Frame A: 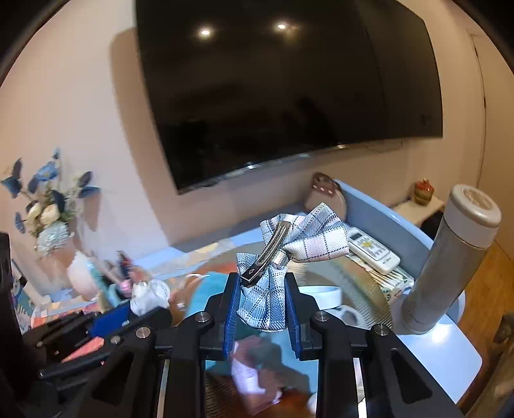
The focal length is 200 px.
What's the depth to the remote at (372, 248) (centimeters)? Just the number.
33.1
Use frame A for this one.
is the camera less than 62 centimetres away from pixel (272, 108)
yes
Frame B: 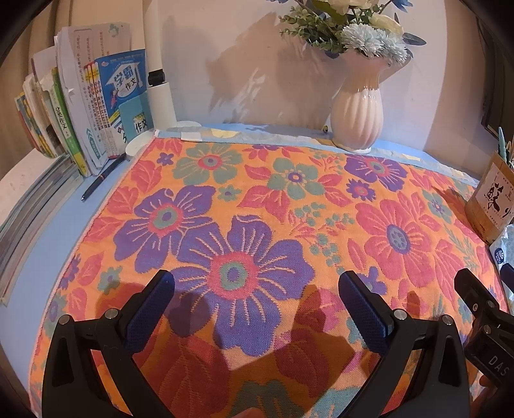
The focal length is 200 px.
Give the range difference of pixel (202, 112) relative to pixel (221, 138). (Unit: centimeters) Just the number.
7.6
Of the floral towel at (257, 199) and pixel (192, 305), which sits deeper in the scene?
floral towel at (257, 199)
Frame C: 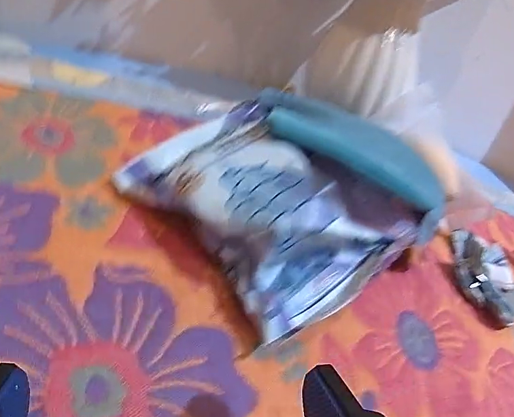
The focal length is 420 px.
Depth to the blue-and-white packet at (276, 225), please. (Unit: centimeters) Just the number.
16.8
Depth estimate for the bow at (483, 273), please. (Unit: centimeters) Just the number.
26.4
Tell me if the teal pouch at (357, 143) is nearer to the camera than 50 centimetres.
yes
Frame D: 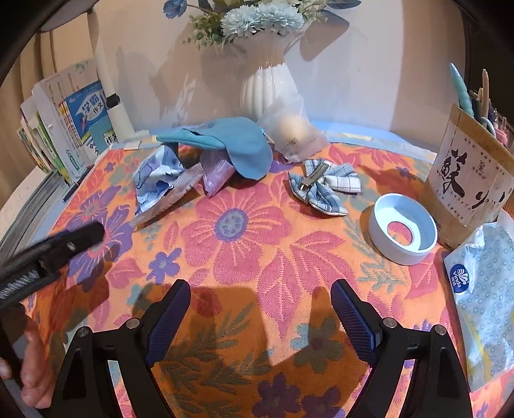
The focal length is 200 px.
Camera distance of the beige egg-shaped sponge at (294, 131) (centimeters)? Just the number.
20.3
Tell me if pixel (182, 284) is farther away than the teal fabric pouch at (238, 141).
no
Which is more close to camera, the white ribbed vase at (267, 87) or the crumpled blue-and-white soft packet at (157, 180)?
crumpled blue-and-white soft packet
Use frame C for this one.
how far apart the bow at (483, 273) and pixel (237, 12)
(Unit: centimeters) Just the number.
31.0
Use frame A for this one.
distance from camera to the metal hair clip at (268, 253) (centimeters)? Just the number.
12.8
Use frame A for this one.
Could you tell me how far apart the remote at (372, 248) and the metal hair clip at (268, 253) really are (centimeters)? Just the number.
29.2
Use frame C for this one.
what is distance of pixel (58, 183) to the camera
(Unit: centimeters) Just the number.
20.3
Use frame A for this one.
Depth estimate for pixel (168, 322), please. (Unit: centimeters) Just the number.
12.1
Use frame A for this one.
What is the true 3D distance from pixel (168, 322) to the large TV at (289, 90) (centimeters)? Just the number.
38.6
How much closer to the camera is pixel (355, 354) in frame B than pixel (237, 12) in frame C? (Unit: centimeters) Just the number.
28.2
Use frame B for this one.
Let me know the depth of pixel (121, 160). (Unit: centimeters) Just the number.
30.1
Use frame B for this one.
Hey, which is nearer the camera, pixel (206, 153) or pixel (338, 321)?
pixel (338, 321)
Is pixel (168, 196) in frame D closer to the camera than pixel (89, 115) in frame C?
yes
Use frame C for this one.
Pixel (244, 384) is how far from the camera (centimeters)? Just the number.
15.4
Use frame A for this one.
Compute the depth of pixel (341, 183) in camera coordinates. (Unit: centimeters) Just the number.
42.9
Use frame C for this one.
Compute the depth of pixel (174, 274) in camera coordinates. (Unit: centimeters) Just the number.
18.4
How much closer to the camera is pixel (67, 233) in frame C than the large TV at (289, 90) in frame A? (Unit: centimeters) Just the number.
11.8
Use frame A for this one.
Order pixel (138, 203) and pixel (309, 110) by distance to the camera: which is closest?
pixel (309, 110)
